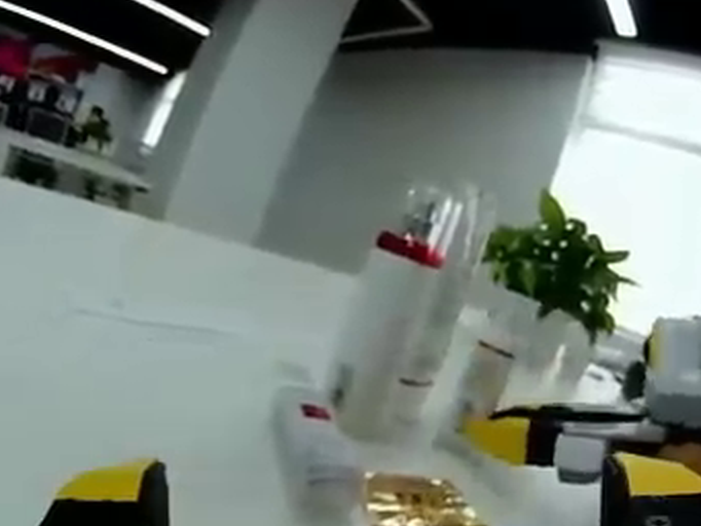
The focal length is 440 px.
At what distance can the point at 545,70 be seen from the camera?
2.520m

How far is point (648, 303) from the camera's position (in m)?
1.883

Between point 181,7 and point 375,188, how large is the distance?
289.0cm

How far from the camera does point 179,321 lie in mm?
357

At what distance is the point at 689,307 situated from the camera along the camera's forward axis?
172.7 centimetres

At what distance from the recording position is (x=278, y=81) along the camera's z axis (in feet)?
9.056

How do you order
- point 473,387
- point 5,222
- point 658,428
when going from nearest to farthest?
point 658,428 < point 473,387 < point 5,222

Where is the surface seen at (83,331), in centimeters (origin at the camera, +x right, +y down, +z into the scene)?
(-18.2, 4.6, 25.4)

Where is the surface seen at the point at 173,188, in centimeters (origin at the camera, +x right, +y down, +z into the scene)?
(-110.8, -46.6, 254.9)

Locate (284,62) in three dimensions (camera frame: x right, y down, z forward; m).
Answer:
(-0.462, -1.362, 2.739)

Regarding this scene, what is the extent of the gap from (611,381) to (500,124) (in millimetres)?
2112

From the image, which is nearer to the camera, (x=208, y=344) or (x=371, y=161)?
(x=208, y=344)

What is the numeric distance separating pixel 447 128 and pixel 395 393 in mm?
2940

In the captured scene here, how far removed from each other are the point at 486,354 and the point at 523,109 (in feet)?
8.991

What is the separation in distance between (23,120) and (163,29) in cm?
234.0

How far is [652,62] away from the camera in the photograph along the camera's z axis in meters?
2.025

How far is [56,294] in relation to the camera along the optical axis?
0.287m

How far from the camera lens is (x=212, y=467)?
18.1 centimetres

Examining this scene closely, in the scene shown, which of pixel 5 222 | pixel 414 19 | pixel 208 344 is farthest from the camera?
pixel 414 19

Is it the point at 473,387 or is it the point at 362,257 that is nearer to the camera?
the point at 473,387

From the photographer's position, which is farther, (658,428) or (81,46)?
(81,46)

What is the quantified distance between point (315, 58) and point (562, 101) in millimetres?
1717

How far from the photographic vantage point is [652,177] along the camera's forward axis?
6.470ft
